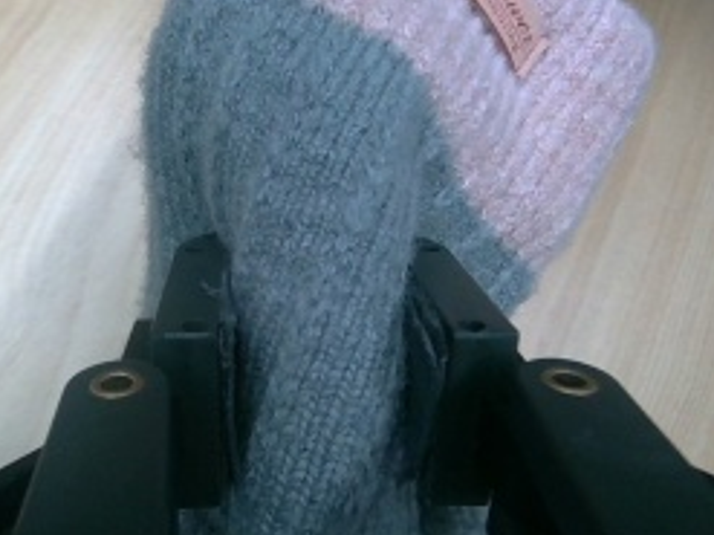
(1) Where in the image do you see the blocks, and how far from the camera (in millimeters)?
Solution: I don't see any blocks in this image.
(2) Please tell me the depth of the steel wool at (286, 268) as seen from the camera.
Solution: I can't see the steel wool here.
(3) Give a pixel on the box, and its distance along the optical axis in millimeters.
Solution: I can't see the box here.
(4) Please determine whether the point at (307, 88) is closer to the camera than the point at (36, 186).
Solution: yes
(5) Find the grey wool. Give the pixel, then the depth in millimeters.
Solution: (319, 371), 84 millimeters
